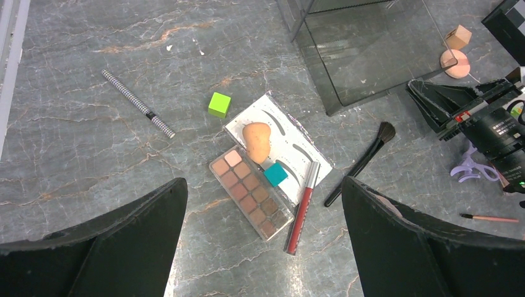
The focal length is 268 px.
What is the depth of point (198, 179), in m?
0.359
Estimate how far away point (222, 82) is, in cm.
39.8
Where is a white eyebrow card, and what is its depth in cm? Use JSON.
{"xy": [290, 133], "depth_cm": 40.1}
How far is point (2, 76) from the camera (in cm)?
33.7
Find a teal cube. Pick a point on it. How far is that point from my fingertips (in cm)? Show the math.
Where the fingertips would meet: at (263, 182), depth ≈ 14.9 cm
Teal cube: at (275, 173), depth ≈ 35.8 cm
Forward = object depth - fingertip depth = 35.8 - 14.9 = 20.9 cm
Right of the fingertips ≈ 1.3 cm
Down from the fingertips ≈ 1.5 cm
Distance = sqrt(forward^2 + right^2 + down^2) = sqrt(20.9^2 + 1.3^2 + 1.5^2) = 21.0 cm
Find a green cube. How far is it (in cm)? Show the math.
Pixel: (218, 103)
Edges: (215, 116), (223, 94)
Size in pixels = sqrt((223 - 215)^2 + (116 - 94)^2) = 23 px
Physical size ≈ 3.3 cm
Depth = focal length * physical size / size in pixels = 268 * 3.3 / 23 = 38.5 cm
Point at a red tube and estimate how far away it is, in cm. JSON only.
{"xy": [302, 206], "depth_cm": 36.9}
